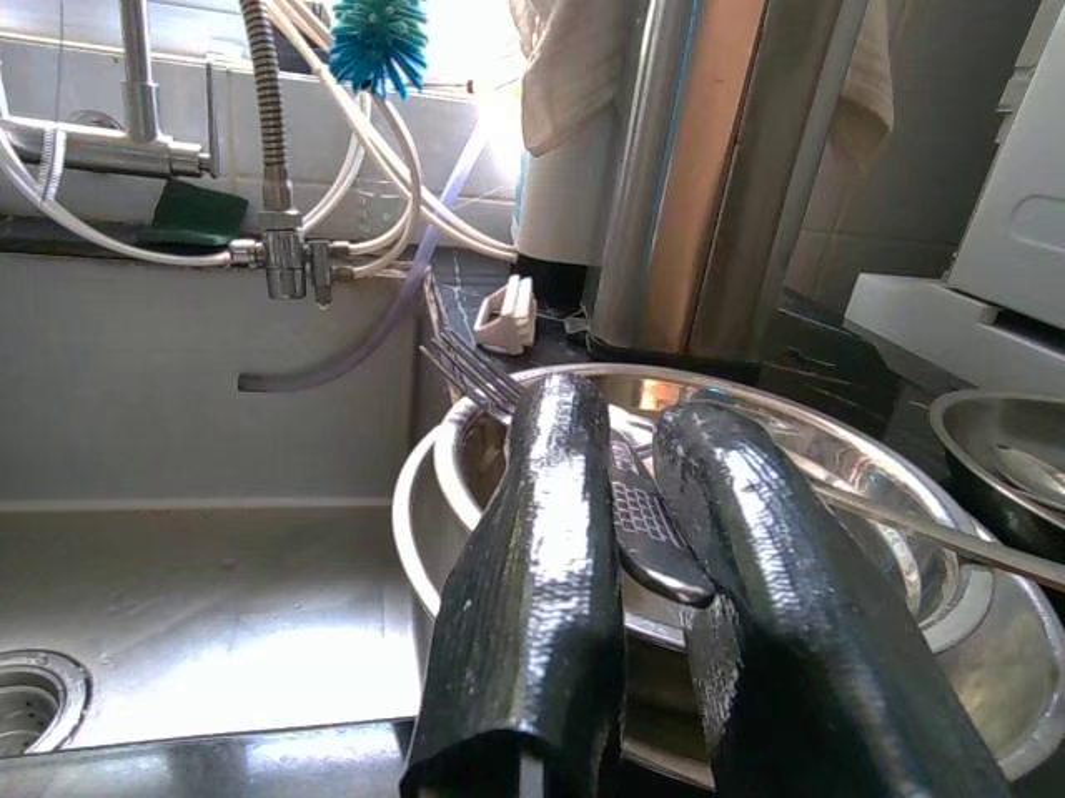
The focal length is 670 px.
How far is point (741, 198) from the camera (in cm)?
36.9
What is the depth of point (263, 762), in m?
0.15
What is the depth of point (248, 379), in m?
0.56
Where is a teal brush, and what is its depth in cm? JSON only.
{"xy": [378, 34], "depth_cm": 38.9}
